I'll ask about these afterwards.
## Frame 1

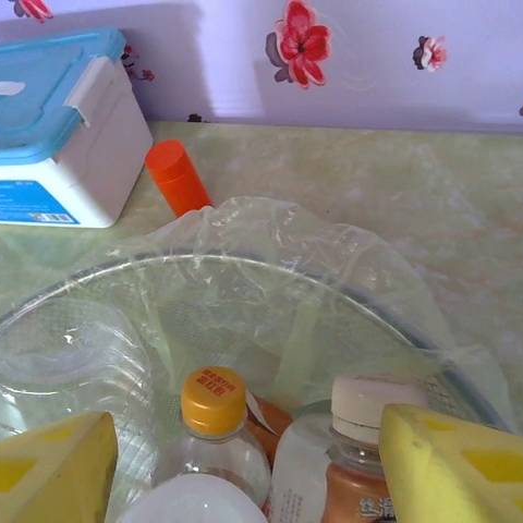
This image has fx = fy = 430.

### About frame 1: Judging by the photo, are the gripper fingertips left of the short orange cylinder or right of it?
Right

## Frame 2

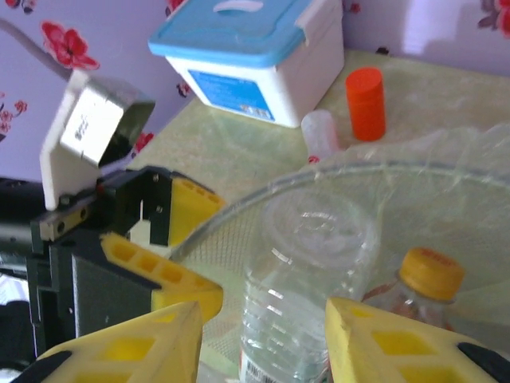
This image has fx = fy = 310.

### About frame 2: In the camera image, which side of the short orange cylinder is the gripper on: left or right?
Left

